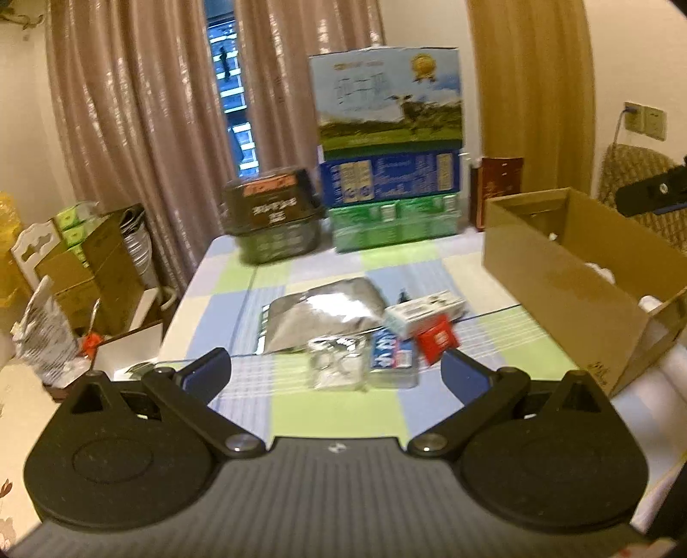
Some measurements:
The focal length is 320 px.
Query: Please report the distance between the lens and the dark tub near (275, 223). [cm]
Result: 59.4 centimetres.
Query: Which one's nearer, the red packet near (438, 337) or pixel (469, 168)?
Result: The red packet near (438, 337).
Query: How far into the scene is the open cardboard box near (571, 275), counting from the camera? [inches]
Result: 12.1 inches.
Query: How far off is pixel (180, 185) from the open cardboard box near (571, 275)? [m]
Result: 1.587 metres.
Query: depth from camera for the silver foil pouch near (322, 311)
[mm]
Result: 420 millimetres.
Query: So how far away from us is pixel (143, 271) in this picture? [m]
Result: 1.320 metres.
